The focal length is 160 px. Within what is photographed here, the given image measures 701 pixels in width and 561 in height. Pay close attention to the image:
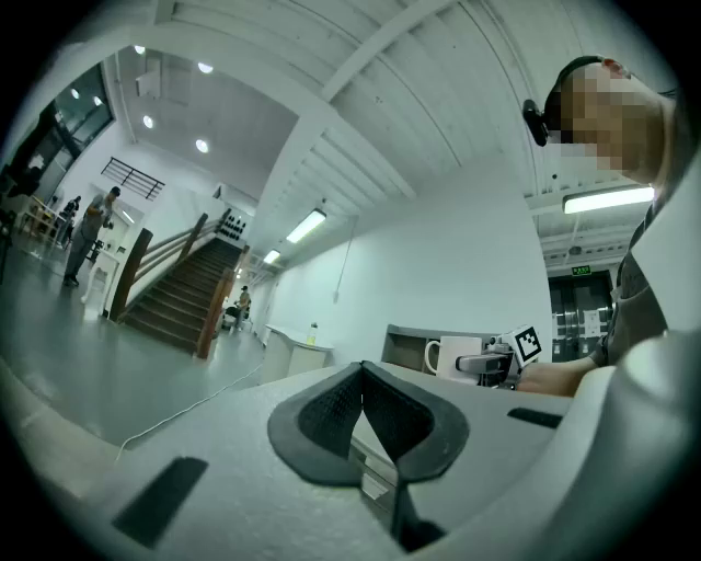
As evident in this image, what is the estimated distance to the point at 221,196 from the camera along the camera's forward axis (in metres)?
6.08

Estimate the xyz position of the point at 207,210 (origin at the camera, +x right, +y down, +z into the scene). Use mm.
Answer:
(-4187, -1972, 3610)

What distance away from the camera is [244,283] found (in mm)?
6187

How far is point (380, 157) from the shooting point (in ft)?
4.30

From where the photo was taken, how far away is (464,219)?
3.667 feet

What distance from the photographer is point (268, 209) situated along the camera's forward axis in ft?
7.84

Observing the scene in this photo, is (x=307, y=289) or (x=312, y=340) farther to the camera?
(x=307, y=289)

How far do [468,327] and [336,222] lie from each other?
2479 millimetres

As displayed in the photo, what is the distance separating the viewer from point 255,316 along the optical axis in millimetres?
5849

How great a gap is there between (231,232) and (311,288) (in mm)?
6607

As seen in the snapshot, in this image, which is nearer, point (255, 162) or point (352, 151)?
point (352, 151)

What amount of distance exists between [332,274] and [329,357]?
45.05 inches

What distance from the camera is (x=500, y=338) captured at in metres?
0.28

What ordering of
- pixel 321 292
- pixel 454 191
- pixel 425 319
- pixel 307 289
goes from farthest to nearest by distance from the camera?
pixel 307 289 > pixel 321 292 > pixel 454 191 > pixel 425 319

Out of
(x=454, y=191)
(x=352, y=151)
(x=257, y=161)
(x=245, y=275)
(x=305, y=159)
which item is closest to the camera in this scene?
(x=454, y=191)

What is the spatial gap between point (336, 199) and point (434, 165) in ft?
4.46

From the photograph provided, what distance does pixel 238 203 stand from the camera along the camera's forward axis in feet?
21.29

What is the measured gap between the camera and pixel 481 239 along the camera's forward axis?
0.97 m

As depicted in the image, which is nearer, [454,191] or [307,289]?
[454,191]

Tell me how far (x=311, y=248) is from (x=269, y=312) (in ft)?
7.35

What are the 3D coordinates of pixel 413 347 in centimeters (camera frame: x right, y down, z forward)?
(40.7, 46.9, 105.6)

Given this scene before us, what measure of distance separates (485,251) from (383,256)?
0.95m

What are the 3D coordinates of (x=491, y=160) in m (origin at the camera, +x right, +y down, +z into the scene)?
(1.241, -1.084, 1.044)
